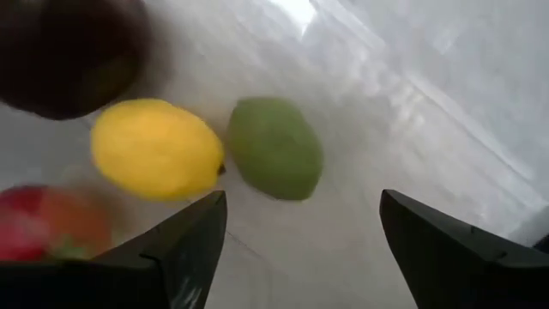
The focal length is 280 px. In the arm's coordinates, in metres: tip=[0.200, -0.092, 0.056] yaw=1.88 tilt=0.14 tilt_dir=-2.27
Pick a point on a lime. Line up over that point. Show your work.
Lime: at (274, 148)
Going straight down, the gripper lands at: (304, 162)
Offset right in the picture ≈ -0.018 m
Offset up in the picture ≈ 0.009 m
Picture right, in the arm's axes = (cos(yaw), sin(yaw)) = (cos(1.88), sin(1.88)) = (-0.304, 0.953)
Picture up, in the arm's axes = (-sin(yaw), cos(yaw)) = (-0.953, -0.304)
Move = offset right × picture right + offset up × picture up = -0.018 × (-0.304, 0.953) + 0.009 × (-0.953, -0.304) = (-0.003, -0.020) m
Goal = tip + move = (0.200, -0.092) + (-0.003, -0.020) = (0.197, -0.112) m
Distance to move = √((-0.003)² + (-0.020)²) = 0.02022 m
Lined up already (within 0.02 m)? 0.02022 ≥ 0.02, so no
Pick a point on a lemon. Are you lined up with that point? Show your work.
Lemon: at (157, 148)
Going straight down, the gripper lands at: (304, 162)
Offset right in the picture ≈ -0.064 m
Offset up in the picture ≈ 0.018 m
Picture right, in the arm's axes = (cos(yaw), sin(yaw)) = (cos(1.88), sin(1.88)) = (-0.304, 0.953)
Picture up, in the arm's axes = (-sin(yaw), cos(yaw)) = (-0.953, -0.304)
Move = offset right × picture right + offset up × picture up = -0.064 × (-0.304, 0.953) + 0.018 × (-0.953, -0.304) = (0.002, -0.066) m
Goal = tip + move = (0.200, -0.092) + (0.002, -0.066) = (0.202, -0.158) m
Distance to move = √(0.002² + (-0.066)²) = 0.066 m
Lined up (within 0.02 m)? 0.066 ≥ 0.02, so no
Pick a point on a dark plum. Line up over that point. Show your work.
Dark plum: at (69, 51)
Going straight down, the gripper lands at: (304, 162)
Offset right in the picture ≈ -0.095 m
Offset up in the picture ≈ 0.059 m
Picture right, in the arm's axes = (cos(yaw), sin(yaw)) = (cos(1.88), sin(1.88)) = (-0.304, 0.953)
Picture up, in the arm's axes = (-sin(yaw), cos(yaw)) = (-0.953, -0.304)
Move = offset right × picture right + offset up × picture up = -0.095 × (-0.304, 0.953) + 0.059 × (-0.953, -0.304) = (-0.027, -0.108) m
Goal = tip + move = (0.200, -0.092) + (-0.027, -0.108) = (0.173, -0.200) m
Distance to move = √((-0.027)² + (-0.108)²) = 0.111 m
Lined up already (within 0.02 m)? 0.111 ≥ 0.02, so no
